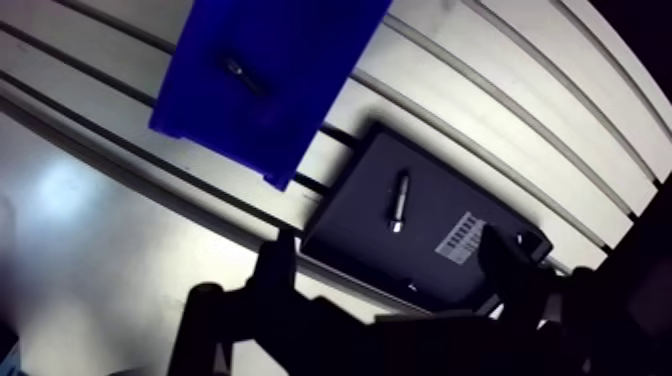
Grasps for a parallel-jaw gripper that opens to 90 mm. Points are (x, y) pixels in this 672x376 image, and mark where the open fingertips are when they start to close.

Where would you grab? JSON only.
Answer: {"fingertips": [[381, 199], [418, 207]]}

